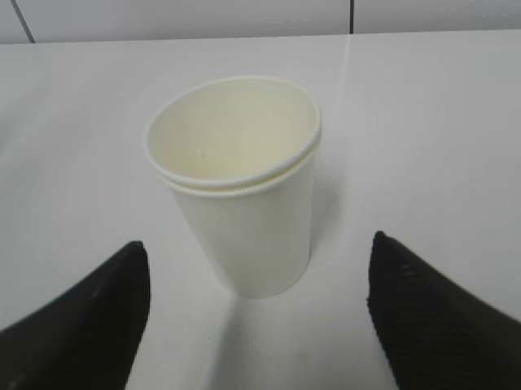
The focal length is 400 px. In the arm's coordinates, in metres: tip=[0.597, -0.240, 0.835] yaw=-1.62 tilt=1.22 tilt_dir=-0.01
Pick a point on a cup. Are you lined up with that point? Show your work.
Cup: at (240, 187)
Spot straight below the gripper: (276, 365)
Offset right in the image ≈ -0.006 m
Offset up in the image ≈ 0.033 m
Image right, in the arm's axes = (cos(yaw), sin(yaw)) = (cos(-1.62), sin(-1.62)) = (-0.049, -0.999)
Image up, in the arm's axes = (-sin(yaw), cos(yaw)) = (0.999, -0.049)
Move = offset right × image right + offset up × image up = -0.006 × (-0.049, -0.999) + 0.033 × (0.999, -0.049) = (0.033, 0.004) m
New position = tip + move = (0.597, -0.240) + (0.033, 0.004) = (0.630, -0.236) m
Length of the move = √(0.033² + 0.004²) = 0.033 m
Lined up (within 0.02 m)? 0.033 ≥ 0.02, so no
